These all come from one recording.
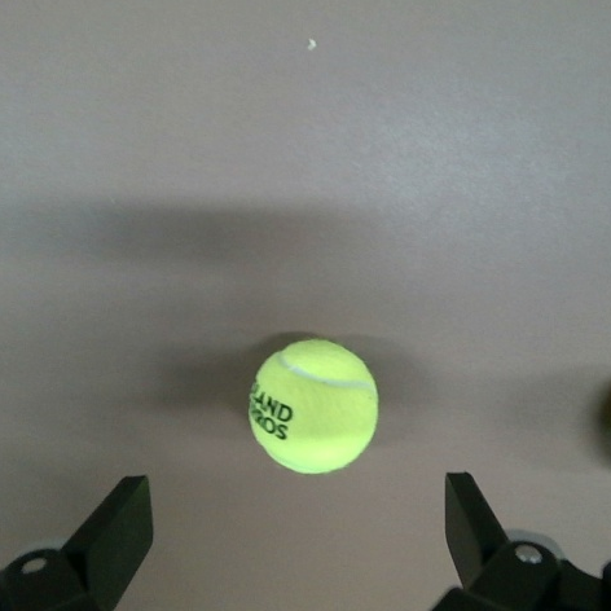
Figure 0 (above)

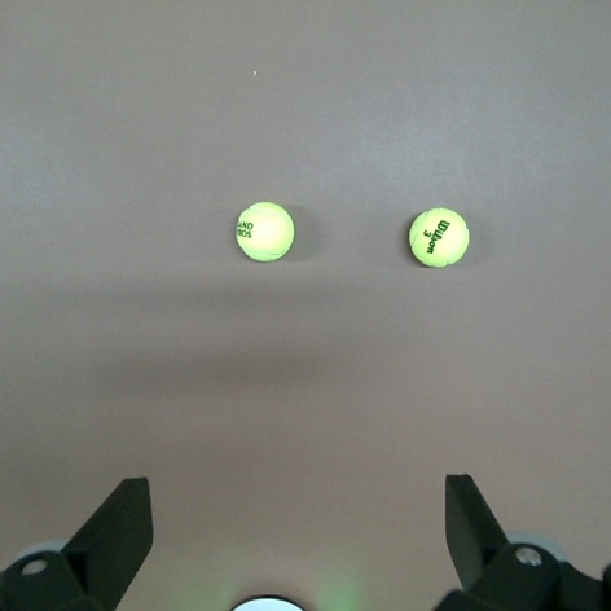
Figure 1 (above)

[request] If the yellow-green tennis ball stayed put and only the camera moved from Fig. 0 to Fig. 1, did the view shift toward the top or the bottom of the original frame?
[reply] the bottom
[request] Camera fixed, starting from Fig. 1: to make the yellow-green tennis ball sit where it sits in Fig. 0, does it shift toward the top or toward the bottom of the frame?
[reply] toward the bottom
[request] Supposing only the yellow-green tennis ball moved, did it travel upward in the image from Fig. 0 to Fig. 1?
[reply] yes
